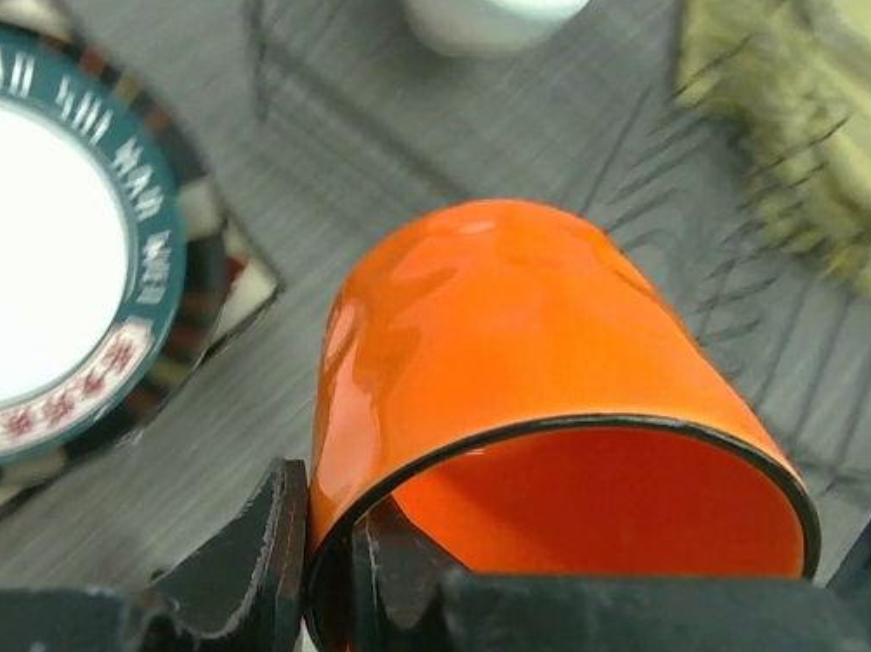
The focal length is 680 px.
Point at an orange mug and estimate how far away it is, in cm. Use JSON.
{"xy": [517, 391], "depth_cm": 9.7}
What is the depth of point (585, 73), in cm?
46.2
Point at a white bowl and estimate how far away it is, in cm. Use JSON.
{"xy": [464, 13], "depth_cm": 34.9}
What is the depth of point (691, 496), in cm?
13.9
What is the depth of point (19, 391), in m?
0.303
